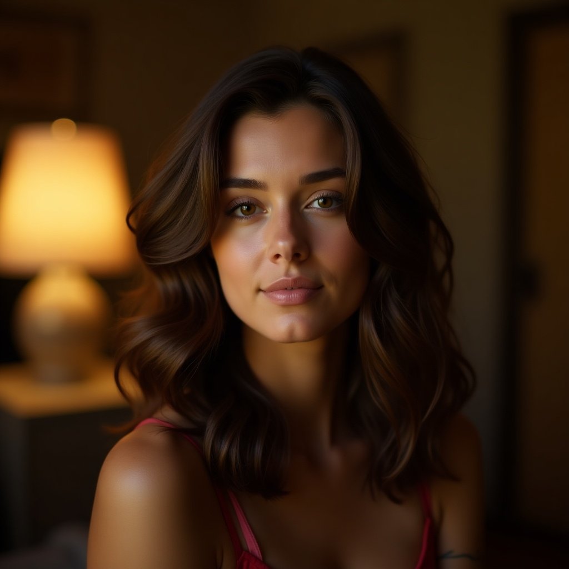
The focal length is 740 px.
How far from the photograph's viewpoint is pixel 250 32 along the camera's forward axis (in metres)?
4.66

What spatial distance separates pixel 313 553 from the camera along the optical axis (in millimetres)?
1075

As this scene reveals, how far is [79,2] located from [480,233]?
2429 mm

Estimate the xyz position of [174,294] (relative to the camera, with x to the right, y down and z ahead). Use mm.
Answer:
(-172, 15, 1161)

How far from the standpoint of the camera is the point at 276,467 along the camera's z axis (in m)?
1.11

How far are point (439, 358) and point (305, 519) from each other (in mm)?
354

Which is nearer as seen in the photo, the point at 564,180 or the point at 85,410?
the point at 85,410

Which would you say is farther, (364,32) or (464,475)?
(364,32)

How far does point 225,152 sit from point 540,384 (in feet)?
8.52

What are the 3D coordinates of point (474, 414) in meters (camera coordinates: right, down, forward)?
(0.90, 0.62, 3.52)

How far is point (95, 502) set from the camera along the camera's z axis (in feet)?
3.23

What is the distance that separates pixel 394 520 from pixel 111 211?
203cm

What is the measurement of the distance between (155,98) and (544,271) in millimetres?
2400

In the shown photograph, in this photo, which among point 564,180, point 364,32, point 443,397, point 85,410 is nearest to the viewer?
point 443,397

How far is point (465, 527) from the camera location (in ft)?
4.10

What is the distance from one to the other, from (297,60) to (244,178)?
0.21 metres

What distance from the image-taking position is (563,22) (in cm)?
306

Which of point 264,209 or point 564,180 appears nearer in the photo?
point 264,209

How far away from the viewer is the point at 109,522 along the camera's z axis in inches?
37.2

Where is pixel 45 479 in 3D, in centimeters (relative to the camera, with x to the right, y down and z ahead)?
(-83, 68, 259)

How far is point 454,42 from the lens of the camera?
11.4 ft

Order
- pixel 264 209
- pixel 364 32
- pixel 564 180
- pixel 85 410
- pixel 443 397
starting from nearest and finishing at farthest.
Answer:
pixel 264 209
pixel 443 397
pixel 85 410
pixel 564 180
pixel 364 32

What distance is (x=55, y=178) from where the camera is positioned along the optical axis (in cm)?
280
